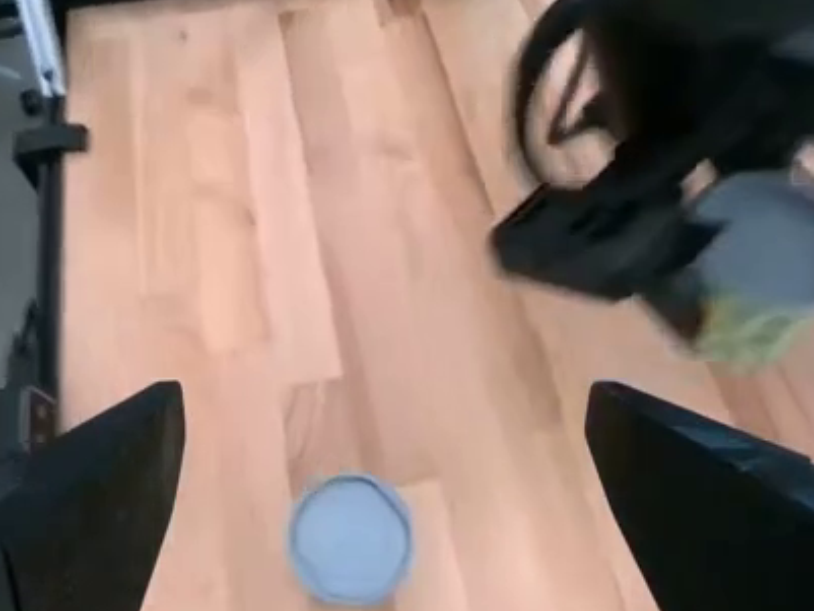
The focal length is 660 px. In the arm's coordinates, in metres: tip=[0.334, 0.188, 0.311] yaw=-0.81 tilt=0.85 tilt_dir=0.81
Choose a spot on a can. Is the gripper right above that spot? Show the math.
Can: pixel (766, 268)
Going straight down, the gripper lands at: (381, 566)
Error right in the picture ≈ 0.150 m
Error up in the picture ≈ 0.093 m
Picture right, in the arm's axes = (cos(yaw), sin(yaw)) = (cos(-0.81), sin(-0.81)) = (0.689, -0.724)
Picture up, in the arm's axes = (-sin(yaw), cos(yaw)) = (0.724, 0.689)
Move = error right × picture right + error up × picture up = 0.150 × (0.689, -0.724) + 0.093 × (0.724, 0.689) = (0.171, -0.045) m
Target = tip + move = (0.334, 0.188) + (0.171, -0.045) = (0.505, 0.143) m
Length of the move = √(0.171² + (-0.045)²) = 0.177 m
Lined up (within 0.02 m)? 0.177 ≥ 0.02, so no
